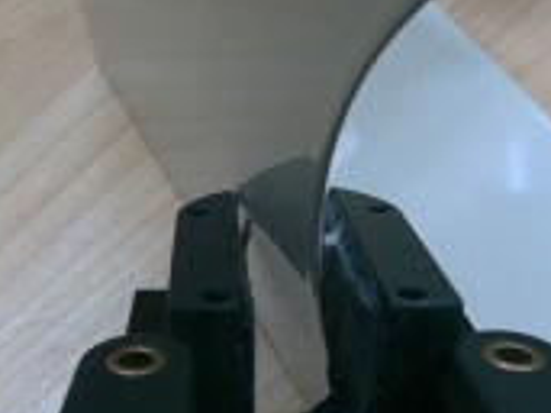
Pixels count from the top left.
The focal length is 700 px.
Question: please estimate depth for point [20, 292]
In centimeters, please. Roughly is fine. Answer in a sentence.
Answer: That's 14 centimeters.

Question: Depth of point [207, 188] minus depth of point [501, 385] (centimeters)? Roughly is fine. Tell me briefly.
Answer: Around 6 centimeters, I think.

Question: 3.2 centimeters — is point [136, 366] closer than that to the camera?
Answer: no

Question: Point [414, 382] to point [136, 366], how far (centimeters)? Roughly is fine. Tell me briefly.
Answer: Close to 3 centimeters.

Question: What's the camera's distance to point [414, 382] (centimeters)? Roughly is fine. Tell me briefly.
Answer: Close to 8 centimeters.

